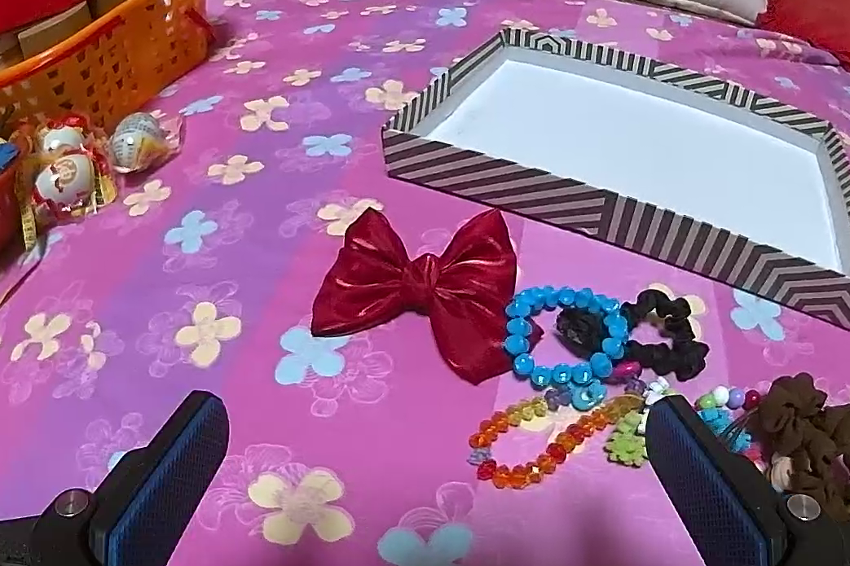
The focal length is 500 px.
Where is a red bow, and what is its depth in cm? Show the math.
Position in the image: (418, 286)
Endpoints: (319, 289), (512, 298)
Size in pixels = √((512 - 319)² + (298 - 289)²) = 193 px
Real size ≈ 9.6 cm
Distance from the camera = focal length × real size / size in pixels = 500 × 9.6 / 193 = 24.9 cm
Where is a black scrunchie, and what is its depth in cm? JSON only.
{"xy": [671, 327], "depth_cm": 22.7}
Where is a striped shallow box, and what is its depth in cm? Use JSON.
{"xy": [525, 192], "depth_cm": 28.7}
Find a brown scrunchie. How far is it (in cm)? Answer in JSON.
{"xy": [810, 449], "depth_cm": 15.7}
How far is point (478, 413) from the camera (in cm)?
21.3
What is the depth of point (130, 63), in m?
0.413
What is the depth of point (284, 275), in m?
0.273
